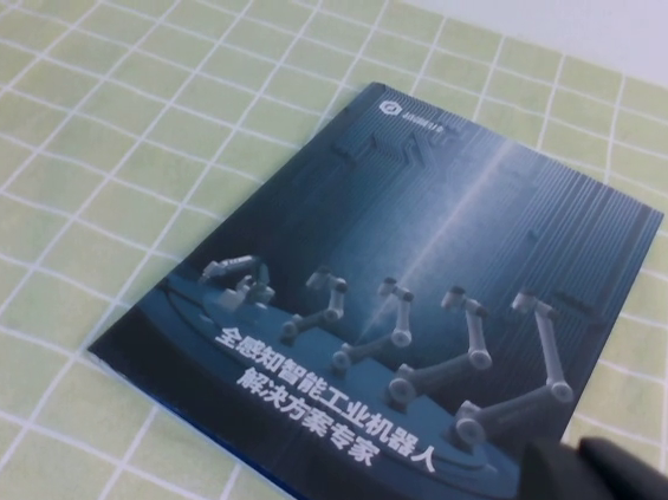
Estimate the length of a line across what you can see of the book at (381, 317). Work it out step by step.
Physical span ≈ 22.7 cm
Endpoints: (208, 235), (573, 409)
Apparent span = √((573 - 208)² + (409 - 235)²) = 404 px
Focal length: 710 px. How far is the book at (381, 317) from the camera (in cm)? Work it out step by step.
Depth = focal length · physical span / apparent span = 710 · 22.7 / 404 = 39.9 cm
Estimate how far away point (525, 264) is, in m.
0.45
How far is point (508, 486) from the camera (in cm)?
35.9
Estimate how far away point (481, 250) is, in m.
0.45
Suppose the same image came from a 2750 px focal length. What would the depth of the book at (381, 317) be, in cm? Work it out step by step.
Depth = focal length · physical span / apparent span = 2750 · 22.7 / 404 = 154.5 cm
